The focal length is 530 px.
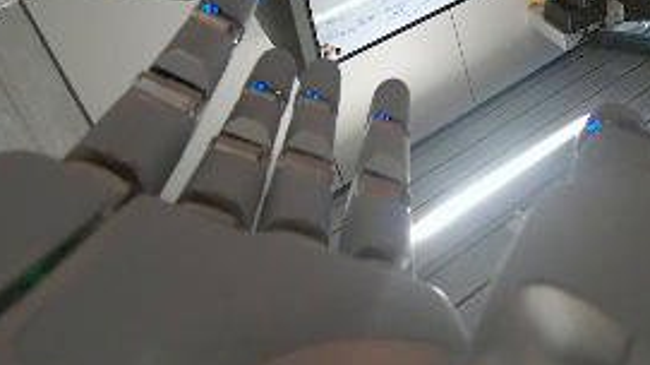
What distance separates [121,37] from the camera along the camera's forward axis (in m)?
2.277

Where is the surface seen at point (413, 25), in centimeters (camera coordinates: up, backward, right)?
(67.2, -234.8, 41.2)

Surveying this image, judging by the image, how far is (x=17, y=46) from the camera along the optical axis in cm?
186.2

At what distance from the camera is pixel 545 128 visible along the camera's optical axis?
2544 mm

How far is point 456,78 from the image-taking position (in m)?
2.795

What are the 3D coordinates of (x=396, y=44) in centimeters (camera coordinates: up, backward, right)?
(64.9, -259.8, 36.8)

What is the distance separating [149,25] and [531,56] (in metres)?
1.996

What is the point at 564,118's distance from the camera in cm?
252.4

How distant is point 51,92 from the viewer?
80.46 inches

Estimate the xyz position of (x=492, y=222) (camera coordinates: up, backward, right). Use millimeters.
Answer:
(-149, -2202, 715)

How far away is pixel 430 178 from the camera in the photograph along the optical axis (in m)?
2.596

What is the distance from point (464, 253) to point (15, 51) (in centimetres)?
170.9

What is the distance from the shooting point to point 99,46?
7.454 feet

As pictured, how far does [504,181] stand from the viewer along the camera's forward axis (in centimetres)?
217.6
